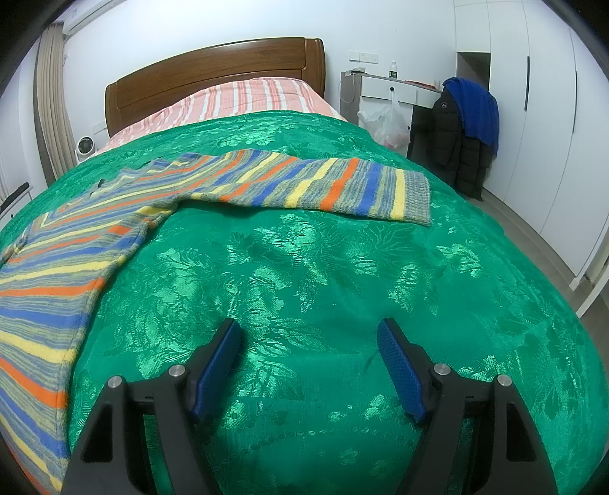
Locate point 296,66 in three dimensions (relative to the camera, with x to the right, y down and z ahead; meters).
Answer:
(-0.071, -1.437, 1.288)

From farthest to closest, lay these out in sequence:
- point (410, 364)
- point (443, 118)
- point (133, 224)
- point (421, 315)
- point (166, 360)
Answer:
1. point (443, 118)
2. point (133, 224)
3. point (421, 315)
4. point (166, 360)
5. point (410, 364)

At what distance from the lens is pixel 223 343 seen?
0.295 ft

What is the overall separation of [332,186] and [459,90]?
5.527 ft

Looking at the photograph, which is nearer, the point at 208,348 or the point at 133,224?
the point at 208,348

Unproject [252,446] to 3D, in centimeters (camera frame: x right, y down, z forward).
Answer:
(-2.1, 7.1, 7.2)

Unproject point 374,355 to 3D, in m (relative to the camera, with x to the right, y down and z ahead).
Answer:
(0.032, 0.043, 0.104)

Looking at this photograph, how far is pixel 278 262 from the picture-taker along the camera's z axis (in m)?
0.150

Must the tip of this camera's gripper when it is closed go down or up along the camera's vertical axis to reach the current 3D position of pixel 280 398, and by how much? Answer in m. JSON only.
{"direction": "down", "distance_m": 0.020}

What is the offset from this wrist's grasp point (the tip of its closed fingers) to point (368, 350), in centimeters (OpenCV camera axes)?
(2.9, 0.5, -2.2)

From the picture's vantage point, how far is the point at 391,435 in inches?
2.90

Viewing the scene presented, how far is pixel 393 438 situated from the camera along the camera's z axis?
0.237 ft

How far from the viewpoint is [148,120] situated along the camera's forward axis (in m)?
1.207

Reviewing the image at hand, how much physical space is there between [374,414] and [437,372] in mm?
33

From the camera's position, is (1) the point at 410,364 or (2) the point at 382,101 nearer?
(1) the point at 410,364

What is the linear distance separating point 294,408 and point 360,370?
3.4 centimetres

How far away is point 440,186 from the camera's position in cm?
23.5

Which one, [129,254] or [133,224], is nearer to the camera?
[129,254]

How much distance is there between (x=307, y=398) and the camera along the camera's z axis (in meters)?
0.088

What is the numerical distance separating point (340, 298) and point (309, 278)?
23 mm

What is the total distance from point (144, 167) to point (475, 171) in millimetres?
1891

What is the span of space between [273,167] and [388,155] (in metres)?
0.205

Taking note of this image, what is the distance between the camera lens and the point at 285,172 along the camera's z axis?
9.56 inches

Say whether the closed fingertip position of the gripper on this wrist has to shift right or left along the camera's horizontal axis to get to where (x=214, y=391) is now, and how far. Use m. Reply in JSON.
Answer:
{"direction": "left", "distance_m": 0.035}

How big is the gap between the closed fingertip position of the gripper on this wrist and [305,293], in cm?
2.1

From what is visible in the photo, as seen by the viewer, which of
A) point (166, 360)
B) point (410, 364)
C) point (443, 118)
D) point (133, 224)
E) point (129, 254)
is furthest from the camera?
point (443, 118)

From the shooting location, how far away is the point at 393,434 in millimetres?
74
